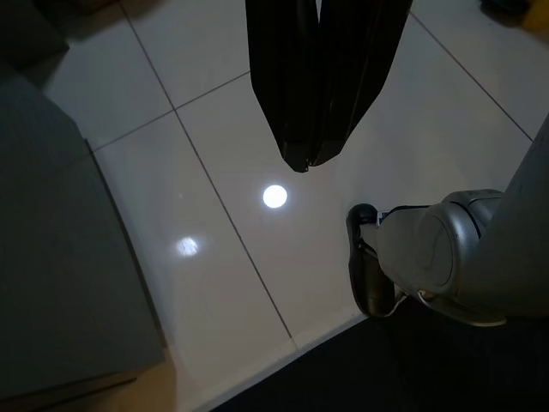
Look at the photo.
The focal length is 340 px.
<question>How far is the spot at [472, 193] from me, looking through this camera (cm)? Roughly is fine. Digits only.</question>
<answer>25</answer>
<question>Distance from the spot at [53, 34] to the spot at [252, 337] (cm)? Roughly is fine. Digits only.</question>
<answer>83</answer>
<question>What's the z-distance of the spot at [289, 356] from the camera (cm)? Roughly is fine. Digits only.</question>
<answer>60</answer>
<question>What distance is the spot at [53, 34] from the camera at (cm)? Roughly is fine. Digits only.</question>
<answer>79</answer>
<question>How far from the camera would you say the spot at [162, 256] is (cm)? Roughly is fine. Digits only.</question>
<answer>66</answer>
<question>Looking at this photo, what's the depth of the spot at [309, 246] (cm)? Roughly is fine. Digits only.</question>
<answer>64</answer>
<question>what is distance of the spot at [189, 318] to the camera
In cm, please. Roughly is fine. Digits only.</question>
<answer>63</answer>
